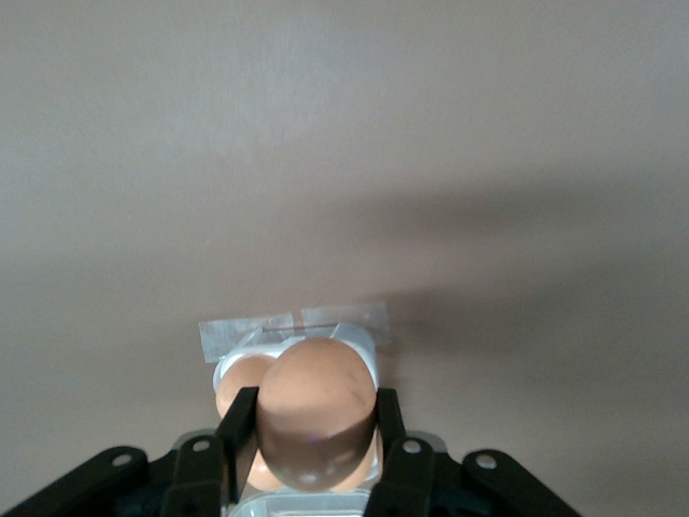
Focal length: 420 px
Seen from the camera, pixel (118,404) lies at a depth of 12.1 inches.
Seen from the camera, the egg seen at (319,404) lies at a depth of 5.3 inches.
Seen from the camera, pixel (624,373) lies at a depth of 10.5 inches.
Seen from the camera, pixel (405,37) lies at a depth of 9.0 inches.
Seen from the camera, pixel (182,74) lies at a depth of 9.7 inches.
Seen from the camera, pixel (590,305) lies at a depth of 10.1 inches.
